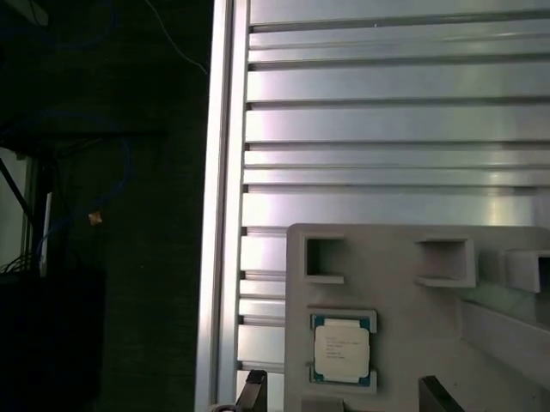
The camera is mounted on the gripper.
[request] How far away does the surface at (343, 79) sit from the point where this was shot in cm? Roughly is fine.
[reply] The depth is 31 cm.
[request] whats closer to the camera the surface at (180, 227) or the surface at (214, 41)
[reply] Looks like the surface at (214, 41).
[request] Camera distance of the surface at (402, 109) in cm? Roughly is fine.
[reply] Close to 30 cm.
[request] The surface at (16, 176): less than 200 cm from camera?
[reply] yep
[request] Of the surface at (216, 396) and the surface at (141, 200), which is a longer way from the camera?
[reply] The surface at (141, 200) sits farther back.
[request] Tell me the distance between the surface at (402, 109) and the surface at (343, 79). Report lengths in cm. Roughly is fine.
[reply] Straight line: 6 cm.
